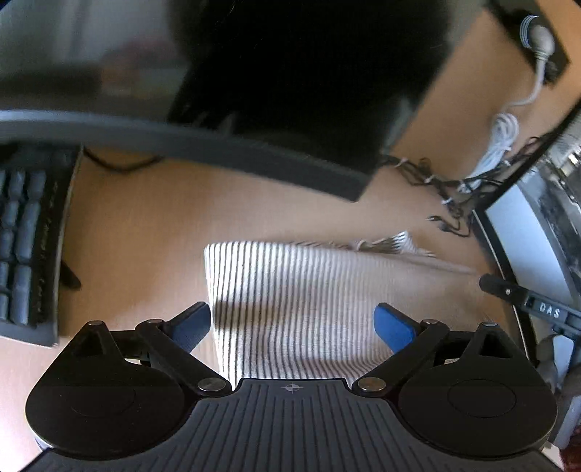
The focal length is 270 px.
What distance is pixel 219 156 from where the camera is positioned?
13.0cm

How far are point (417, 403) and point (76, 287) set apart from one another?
202 mm

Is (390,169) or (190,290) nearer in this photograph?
(190,290)

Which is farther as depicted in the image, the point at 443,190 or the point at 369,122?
the point at 443,190

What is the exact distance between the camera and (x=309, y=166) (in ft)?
0.47

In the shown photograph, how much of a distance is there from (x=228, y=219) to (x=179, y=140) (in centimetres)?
11.5

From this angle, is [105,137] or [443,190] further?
[443,190]

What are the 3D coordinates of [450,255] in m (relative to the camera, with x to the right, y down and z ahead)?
(0.229, 0.024, 0.341)

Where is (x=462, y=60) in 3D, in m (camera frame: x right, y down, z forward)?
(0.240, -0.247, 0.260)

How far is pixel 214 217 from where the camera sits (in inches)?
8.91

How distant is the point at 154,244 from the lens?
0.19 meters

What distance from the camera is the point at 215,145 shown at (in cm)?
12.6

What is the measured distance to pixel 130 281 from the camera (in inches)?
6.63

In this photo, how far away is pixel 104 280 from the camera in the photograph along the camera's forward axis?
16.0cm

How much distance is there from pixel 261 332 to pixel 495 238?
439 millimetres

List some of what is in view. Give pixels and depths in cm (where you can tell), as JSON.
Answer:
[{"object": "keyboard", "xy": [29, 251]}, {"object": "wooden desk", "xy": [138, 225], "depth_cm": 19.3}, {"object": "dark monitor", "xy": [276, 91]}, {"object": "striped white-and-black garment", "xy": [298, 291]}]

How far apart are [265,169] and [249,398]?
0.365ft

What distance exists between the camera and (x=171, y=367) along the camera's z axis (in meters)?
0.07
